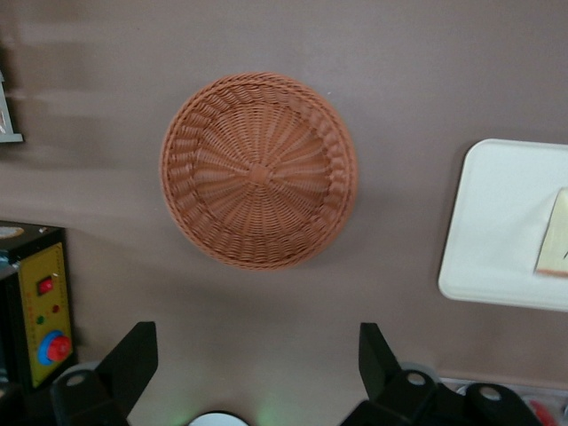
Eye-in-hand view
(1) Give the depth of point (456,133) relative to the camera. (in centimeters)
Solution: 52.1 centimeters
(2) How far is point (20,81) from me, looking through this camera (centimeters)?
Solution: 55.1 centimeters
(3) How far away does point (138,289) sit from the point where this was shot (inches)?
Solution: 24.9 inches
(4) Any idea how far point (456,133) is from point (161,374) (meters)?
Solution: 0.689 meters
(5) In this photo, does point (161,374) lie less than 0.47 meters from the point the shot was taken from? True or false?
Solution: false
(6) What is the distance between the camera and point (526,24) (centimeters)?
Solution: 47.7 centimeters
